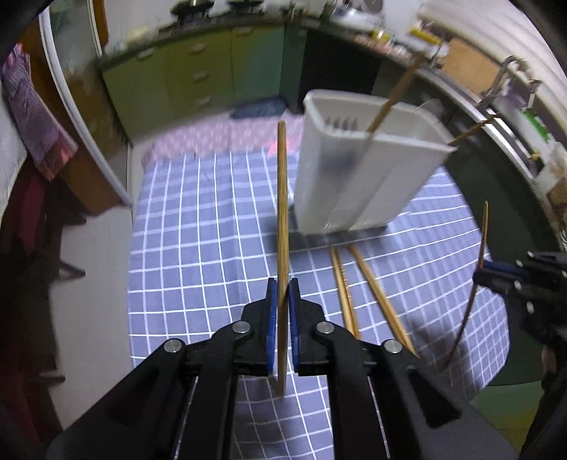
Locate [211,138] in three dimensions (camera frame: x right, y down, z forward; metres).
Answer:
(-0.126, -0.168, 0.354)

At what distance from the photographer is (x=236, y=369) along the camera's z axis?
0.212 ft

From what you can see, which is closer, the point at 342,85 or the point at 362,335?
the point at 362,335

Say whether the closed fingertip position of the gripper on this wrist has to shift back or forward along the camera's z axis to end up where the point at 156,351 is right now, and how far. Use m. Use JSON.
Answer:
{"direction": "back", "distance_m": 0.070}

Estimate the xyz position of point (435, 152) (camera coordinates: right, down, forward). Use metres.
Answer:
(0.137, -0.070, 0.148)

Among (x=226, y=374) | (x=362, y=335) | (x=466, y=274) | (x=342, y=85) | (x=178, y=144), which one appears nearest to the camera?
(x=226, y=374)

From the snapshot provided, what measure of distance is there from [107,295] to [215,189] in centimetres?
106.9

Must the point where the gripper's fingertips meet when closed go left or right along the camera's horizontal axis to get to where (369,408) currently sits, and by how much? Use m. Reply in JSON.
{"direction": "right", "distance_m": 0.024}

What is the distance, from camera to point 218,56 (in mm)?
1075

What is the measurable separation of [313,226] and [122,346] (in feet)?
3.63

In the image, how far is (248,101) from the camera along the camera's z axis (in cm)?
155.4

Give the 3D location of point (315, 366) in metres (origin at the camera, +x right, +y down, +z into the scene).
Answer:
(0.012, 0.049, 0.067)

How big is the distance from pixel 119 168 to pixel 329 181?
1412mm

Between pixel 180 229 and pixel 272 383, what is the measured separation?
0.713 feet

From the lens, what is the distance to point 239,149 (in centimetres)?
34.1

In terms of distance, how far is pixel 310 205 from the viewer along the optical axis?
21.3cm

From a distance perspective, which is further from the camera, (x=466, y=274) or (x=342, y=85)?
(x=342, y=85)

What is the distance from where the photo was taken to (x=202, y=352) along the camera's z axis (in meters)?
0.07

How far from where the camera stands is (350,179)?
0.18 metres

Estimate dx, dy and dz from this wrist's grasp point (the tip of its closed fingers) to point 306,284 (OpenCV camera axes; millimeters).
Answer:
(29, 26, 113)

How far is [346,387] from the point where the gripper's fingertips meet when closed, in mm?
83

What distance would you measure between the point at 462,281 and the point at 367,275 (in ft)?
0.61

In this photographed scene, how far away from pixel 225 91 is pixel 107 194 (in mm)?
1109

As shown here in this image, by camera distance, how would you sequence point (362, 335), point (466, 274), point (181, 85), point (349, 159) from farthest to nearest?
point (181, 85) > point (466, 274) > point (362, 335) > point (349, 159)

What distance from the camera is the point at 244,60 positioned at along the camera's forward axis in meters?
1.19

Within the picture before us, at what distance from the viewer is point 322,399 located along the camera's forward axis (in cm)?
18.1
